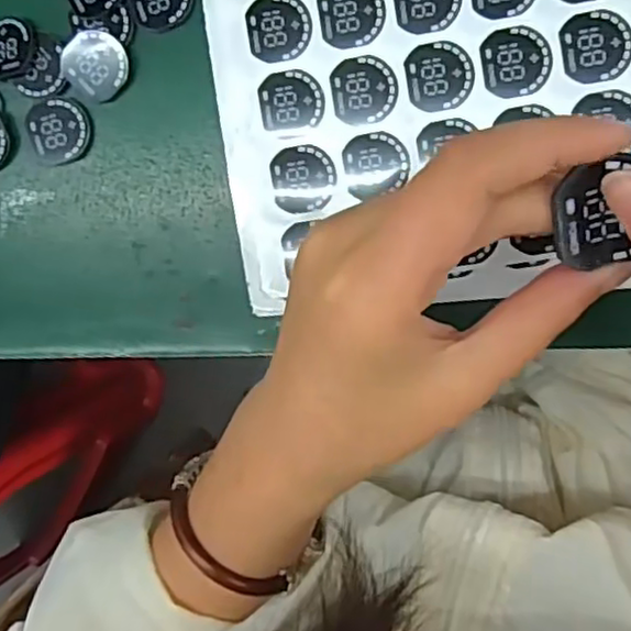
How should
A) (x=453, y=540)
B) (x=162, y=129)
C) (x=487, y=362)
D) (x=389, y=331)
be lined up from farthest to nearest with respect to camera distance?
1. (x=162, y=129)
2. (x=453, y=540)
3. (x=487, y=362)
4. (x=389, y=331)

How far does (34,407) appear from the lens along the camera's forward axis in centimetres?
76.8

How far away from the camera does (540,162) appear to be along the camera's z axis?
16.8 centimetres

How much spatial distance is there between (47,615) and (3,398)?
381 millimetres

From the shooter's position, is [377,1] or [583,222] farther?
[377,1]

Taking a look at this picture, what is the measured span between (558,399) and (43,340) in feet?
0.86

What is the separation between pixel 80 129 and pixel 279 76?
9.9 centimetres

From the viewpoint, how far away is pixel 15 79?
330 millimetres

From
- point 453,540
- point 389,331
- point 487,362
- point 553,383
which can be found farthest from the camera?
point 553,383

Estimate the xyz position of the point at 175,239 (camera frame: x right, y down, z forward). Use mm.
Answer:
(-66, -37, 336)

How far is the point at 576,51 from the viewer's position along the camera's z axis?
291mm

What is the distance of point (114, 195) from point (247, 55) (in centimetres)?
9.2

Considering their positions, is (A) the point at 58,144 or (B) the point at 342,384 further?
(A) the point at 58,144

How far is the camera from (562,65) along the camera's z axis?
0.961 ft

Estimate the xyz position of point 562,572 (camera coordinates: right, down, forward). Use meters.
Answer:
(0.095, 0.097, 0.289)

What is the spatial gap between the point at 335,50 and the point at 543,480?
21.9 cm

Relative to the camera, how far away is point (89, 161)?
1.102 feet

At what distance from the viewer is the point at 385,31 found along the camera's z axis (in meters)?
0.30

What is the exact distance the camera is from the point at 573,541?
288 mm

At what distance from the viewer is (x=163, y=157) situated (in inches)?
13.02

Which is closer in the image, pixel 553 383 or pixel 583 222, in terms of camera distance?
pixel 583 222

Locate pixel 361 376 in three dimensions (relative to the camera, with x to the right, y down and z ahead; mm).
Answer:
(12, 15, 190)

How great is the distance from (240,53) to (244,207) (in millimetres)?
69
